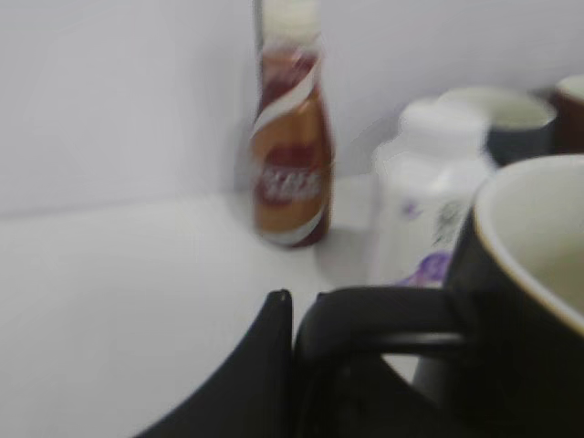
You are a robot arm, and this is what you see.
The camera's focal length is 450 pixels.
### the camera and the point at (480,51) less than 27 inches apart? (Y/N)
Y

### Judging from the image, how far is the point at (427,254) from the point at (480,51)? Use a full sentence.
The distance separating the point at (427,254) and the point at (480,51) is roughly 9.4 inches.

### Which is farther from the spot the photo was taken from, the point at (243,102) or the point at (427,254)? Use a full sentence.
Of the point at (243,102) and the point at (427,254), the camera is farther from the point at (243,102).

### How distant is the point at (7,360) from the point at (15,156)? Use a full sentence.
As the crow flies, the point at (15,156) to the point at (7,360) is 5.9 inches.

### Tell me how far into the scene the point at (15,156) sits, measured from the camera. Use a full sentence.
In this image, the depth of the point at (15,156) is roughly 12.5 inches.

